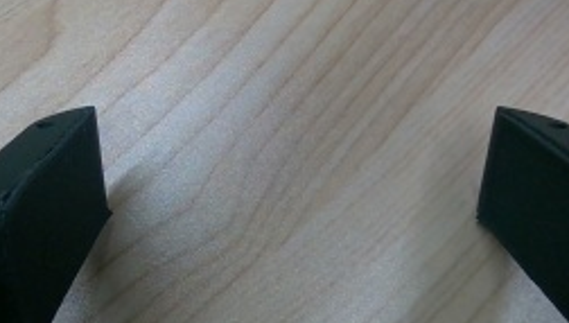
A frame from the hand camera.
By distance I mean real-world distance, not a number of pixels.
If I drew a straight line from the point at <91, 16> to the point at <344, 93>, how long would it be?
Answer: About 6.6 cm
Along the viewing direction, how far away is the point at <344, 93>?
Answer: About 11.4 cm
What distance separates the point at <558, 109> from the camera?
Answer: About 11.6 cm
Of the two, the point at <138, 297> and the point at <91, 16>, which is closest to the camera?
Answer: The point at <138, 297>
